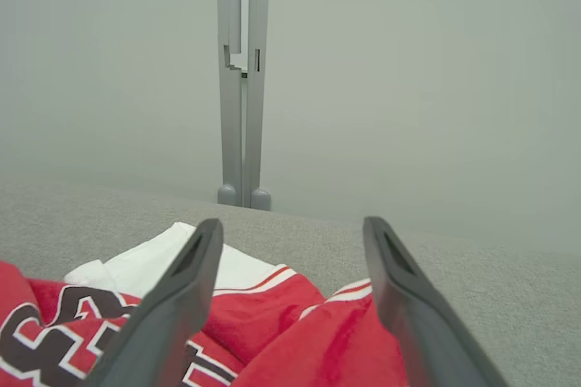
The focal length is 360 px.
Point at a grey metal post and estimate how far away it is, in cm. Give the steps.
Position in the image: (243, 85)
Endpoints: (219, 76), (264, 76)
Size in the image = 264 - 219 = 45 px
Actual size ≈ 8.1 cm
Depth = focal length × actual size / size in the image = 360 × 8.1 / 45 = 64.8 cm
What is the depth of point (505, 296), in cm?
30.7
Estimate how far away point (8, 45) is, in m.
0.662
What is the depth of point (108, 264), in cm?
29.3
